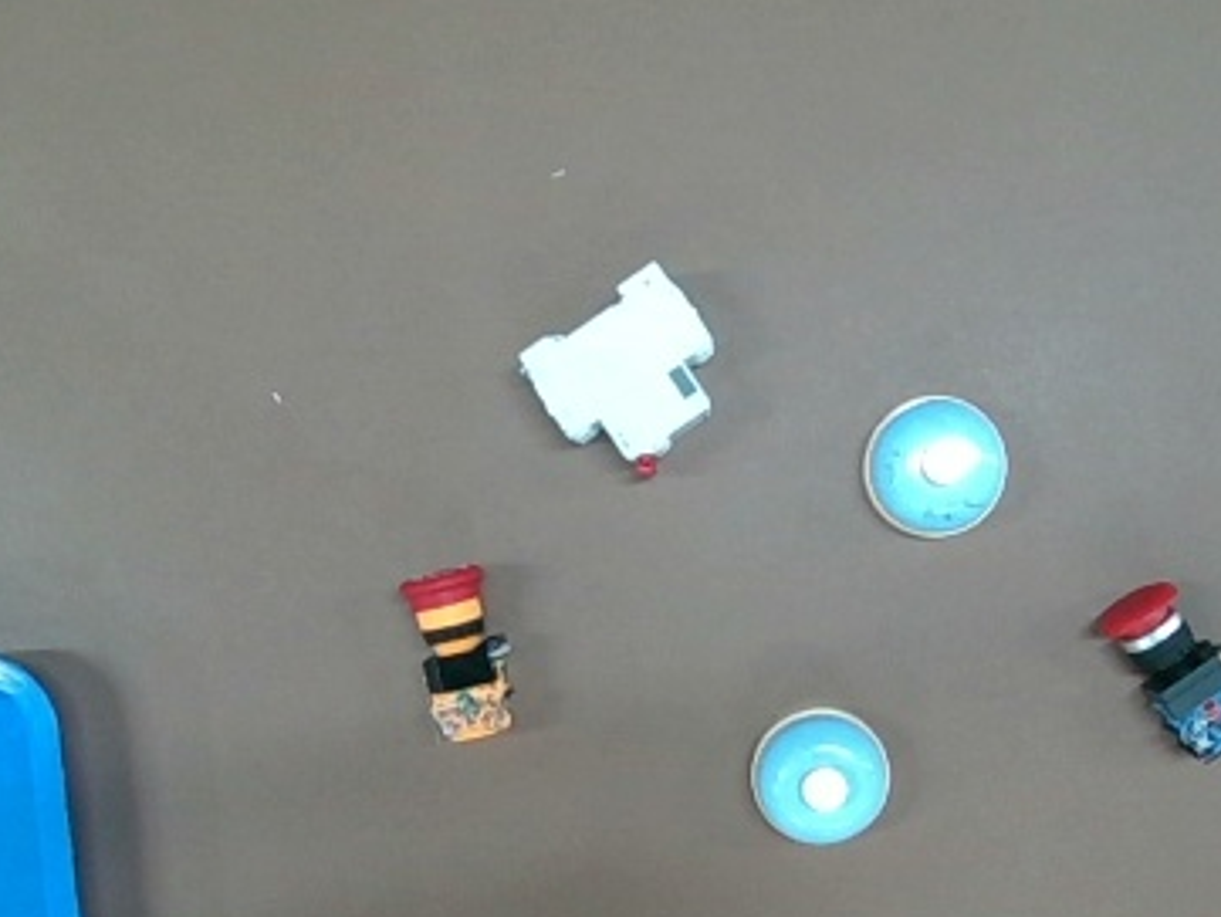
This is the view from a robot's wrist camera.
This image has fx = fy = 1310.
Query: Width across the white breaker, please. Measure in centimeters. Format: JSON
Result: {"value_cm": 7.7}
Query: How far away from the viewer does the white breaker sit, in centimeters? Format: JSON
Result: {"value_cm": 57.2}
